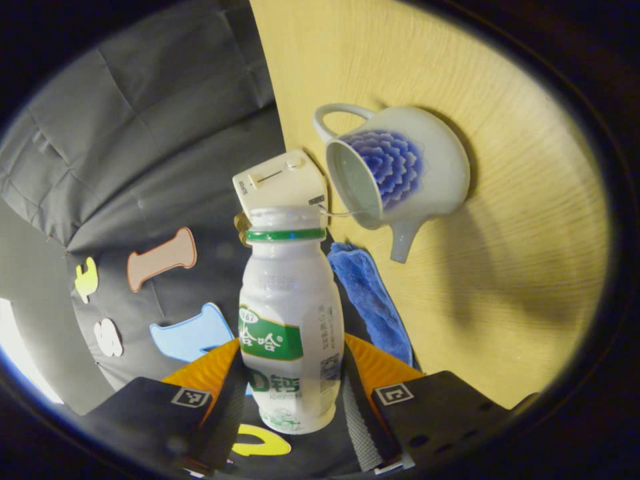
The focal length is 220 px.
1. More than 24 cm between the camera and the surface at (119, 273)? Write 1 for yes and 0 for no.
1
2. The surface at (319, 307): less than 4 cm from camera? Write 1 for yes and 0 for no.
0
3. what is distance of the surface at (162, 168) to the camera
about 62.3 cm
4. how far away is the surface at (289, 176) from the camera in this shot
about 41.6 cm
